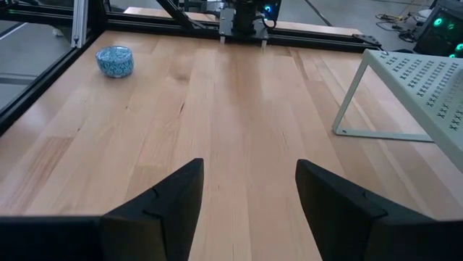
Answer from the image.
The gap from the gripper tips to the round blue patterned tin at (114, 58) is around 40.2 centimetres.
